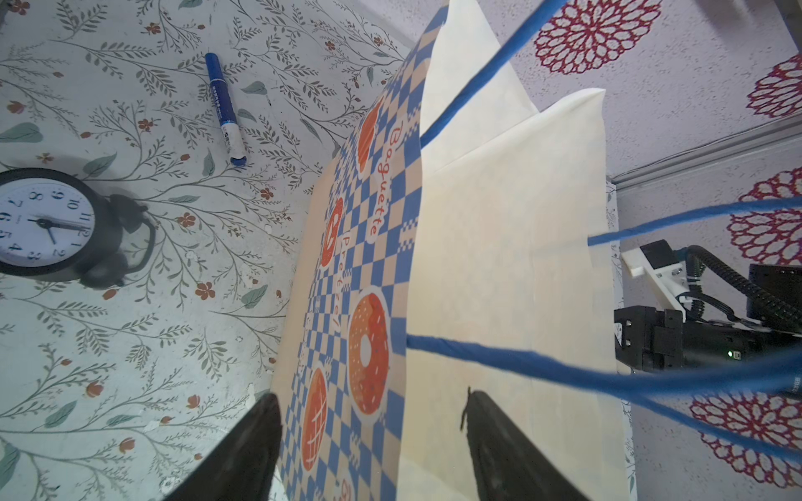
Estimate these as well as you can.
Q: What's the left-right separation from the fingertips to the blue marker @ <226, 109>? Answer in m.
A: Left 0.172 m.
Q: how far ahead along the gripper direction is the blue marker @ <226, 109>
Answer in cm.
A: ~30.3 cm.
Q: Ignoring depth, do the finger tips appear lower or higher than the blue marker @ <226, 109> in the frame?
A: Lower.
